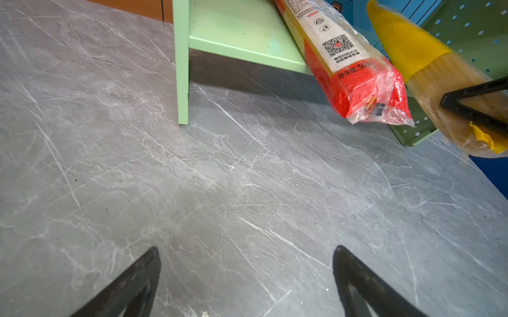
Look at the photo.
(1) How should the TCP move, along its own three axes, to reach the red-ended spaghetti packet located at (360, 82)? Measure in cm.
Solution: Go 9.9 cm right, 7.2 cm up and 10.0 cm forward.
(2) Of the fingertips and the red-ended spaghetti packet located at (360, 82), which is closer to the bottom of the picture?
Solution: The fingertips are closer to the bottom edge than the red-ended spaghetti packet located at (360, 82).
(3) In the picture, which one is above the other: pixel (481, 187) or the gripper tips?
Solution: Pixel (481, 187) appears above the gripper tips in the picture.
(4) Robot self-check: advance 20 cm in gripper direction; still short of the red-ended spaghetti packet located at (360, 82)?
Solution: no
